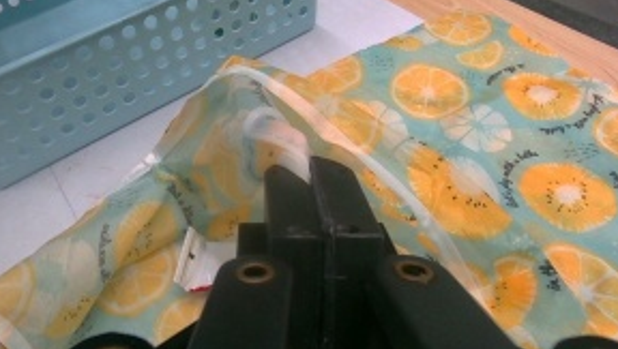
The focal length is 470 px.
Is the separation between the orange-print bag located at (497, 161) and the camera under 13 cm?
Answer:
No.
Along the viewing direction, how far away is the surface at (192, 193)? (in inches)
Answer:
9 in.
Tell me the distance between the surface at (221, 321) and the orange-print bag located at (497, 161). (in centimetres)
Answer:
26 cm.
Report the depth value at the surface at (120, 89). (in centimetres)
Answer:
29 cm.
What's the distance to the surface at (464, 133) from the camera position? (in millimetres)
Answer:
298 mm.
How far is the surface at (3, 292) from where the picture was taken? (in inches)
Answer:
7 in.
